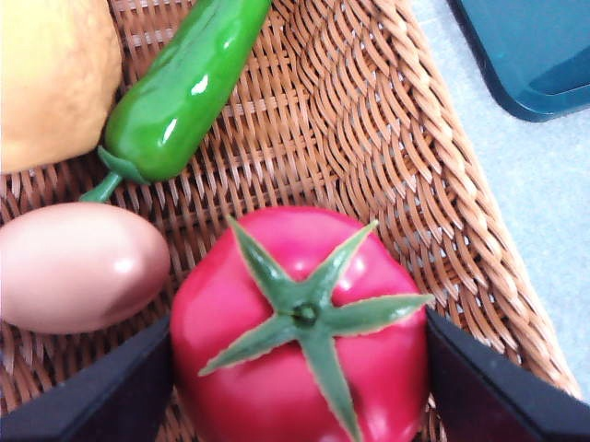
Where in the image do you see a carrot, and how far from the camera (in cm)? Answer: No carrot in view
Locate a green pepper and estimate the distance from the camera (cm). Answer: (189, 87), 16.0 centimetres
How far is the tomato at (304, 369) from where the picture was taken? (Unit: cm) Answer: ~10.3 centimetres
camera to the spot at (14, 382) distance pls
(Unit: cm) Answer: ~14.6 centimetres
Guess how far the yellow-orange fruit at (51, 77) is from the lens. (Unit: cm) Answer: ~13.5 centimetres
